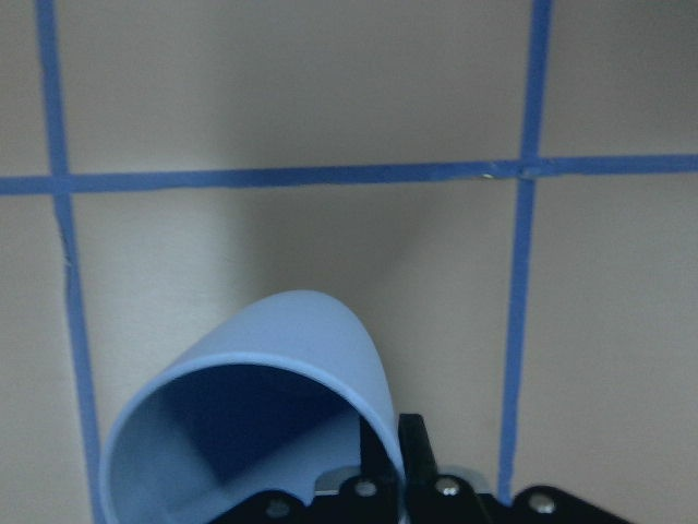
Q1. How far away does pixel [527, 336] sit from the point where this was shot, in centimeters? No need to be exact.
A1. 29 centimeters

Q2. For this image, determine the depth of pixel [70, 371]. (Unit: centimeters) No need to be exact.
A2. 29 centimeters

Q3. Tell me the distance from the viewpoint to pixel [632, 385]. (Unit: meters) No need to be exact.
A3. 0.30 meters

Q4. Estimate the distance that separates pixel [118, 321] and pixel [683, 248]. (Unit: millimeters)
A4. 318 millimeters

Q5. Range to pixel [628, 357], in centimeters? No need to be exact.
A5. 30 centimeters

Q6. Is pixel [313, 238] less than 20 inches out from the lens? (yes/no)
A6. yes

